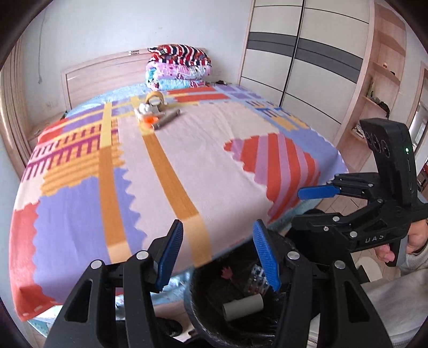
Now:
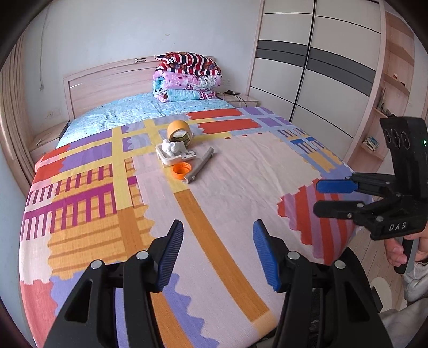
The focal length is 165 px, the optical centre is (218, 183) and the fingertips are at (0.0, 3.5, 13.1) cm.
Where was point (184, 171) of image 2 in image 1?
[153, 123]
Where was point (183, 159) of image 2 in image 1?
[154, 115]
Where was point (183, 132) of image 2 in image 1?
[156, 98]
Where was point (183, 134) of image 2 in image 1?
[157, 100]
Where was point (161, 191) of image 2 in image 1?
[134, 135]
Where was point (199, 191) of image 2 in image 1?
[161, 134]
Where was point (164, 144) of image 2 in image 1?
[140, 106]
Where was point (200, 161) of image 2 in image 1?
[166, 116]
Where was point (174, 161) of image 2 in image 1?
[146, 116]
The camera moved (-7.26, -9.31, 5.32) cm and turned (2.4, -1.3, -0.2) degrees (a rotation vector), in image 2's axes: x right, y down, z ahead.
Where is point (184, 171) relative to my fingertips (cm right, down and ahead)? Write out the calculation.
Match in image 1: (153, 123)
Lens distortion: too large to triangulate
Estimated depth ≈ 26.6 cm
Right of the camera = (x - centre x) · depth / focal length = (184 - 218) · 26.6 / 165 = -5.5 cm
Down from the camera = (y - centre y) · depth / focal length = (171 - 183) · 26.6 / 165 = -1.9 cm
Offset = (right, down, depth) - fingertips = (-5.5, -1.9, 26.6) - (0.0, 3.5, 13.1) = (-5.5, -5.4, 13.5) cm
Is that point where the fingertips would close? no
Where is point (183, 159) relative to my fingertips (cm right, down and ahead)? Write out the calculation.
Match in image 1: (154, 115)
Lens distortion: too large to triangulate
Estimated depth ≈ 27.1 cm
Right of the camera ≈ -5.9 cm
Down from the camera ≈ -4.0 cm
Offset = (right, down, depth) - fingertips = (-5.9, -4.0, 27.1) - (0.0, 3.5, 13.1) = (-5.9, -7.5, 14.0) cm
Is that point where the fingertips would close? no
